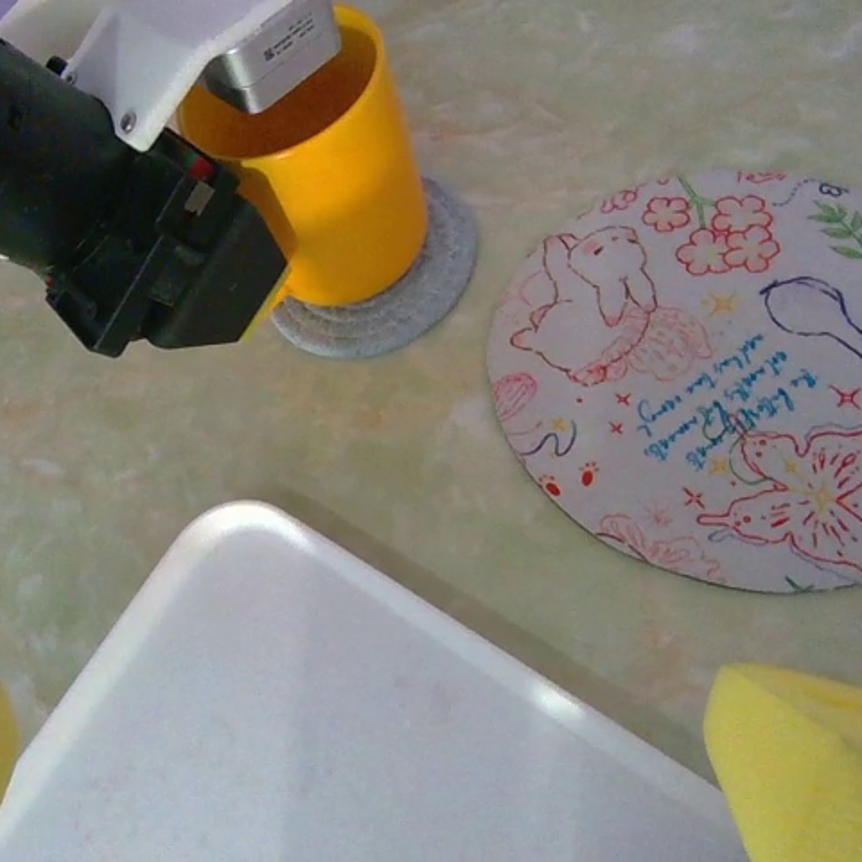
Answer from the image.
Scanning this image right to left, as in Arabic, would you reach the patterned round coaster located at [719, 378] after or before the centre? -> before
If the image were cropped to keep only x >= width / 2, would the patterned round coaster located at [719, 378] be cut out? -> no
